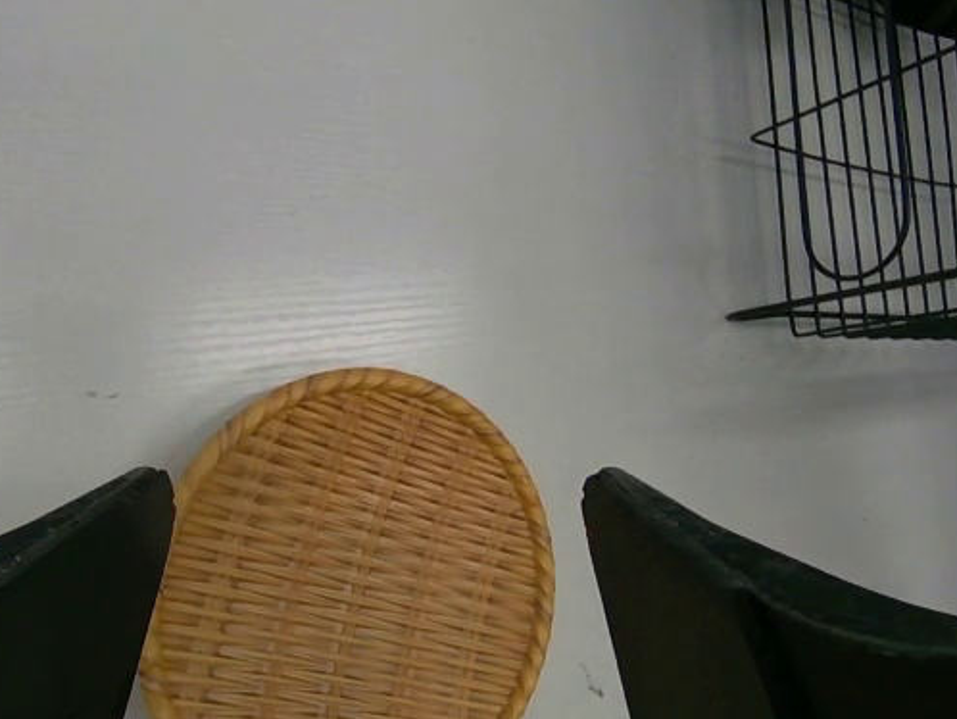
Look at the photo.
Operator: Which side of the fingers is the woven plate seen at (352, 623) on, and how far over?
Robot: left by 1.5 centimetres
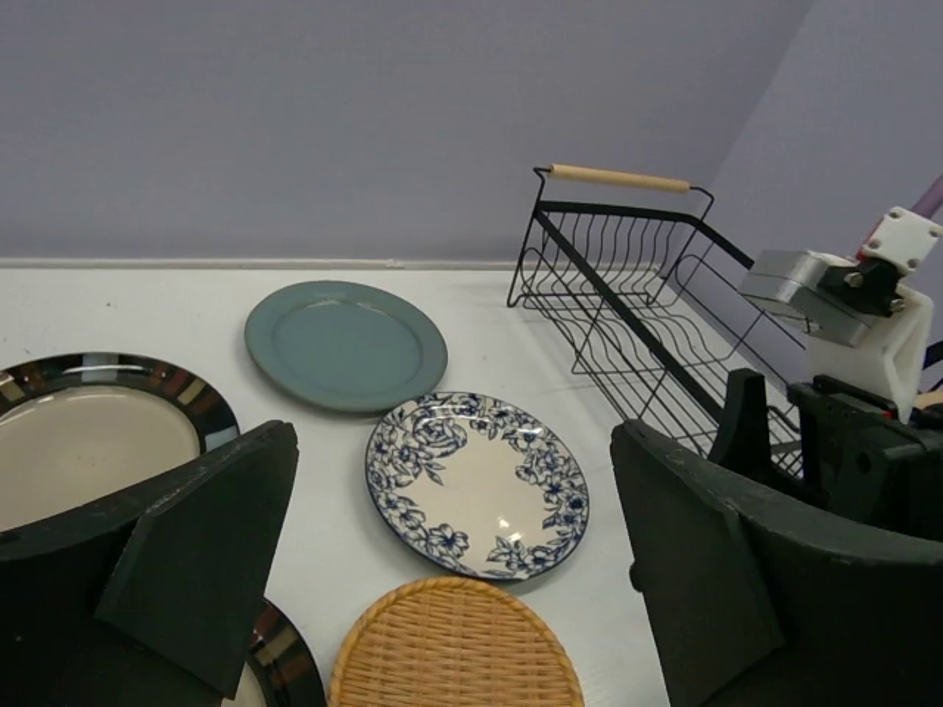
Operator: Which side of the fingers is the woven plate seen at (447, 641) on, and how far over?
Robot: left by 1.5 centimetres
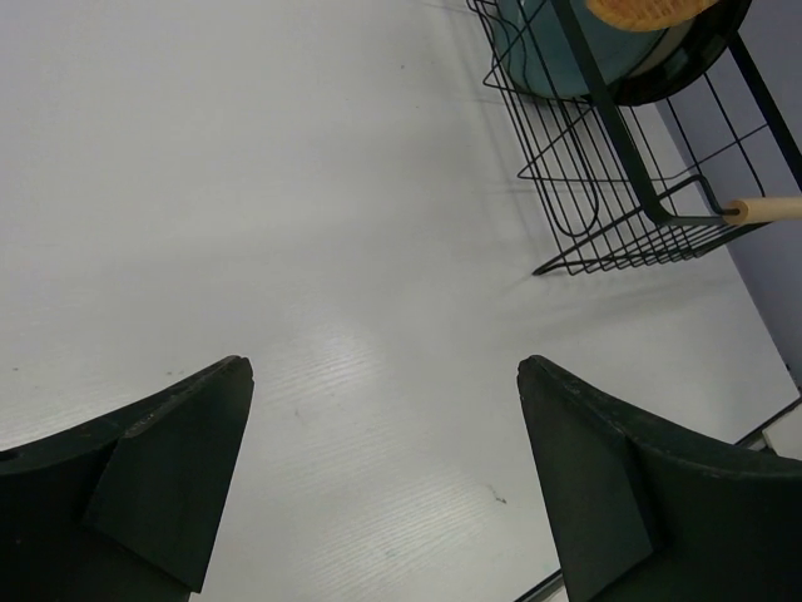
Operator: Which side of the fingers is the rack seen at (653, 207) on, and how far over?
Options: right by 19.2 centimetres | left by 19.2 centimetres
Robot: right by 19.2 centimetres
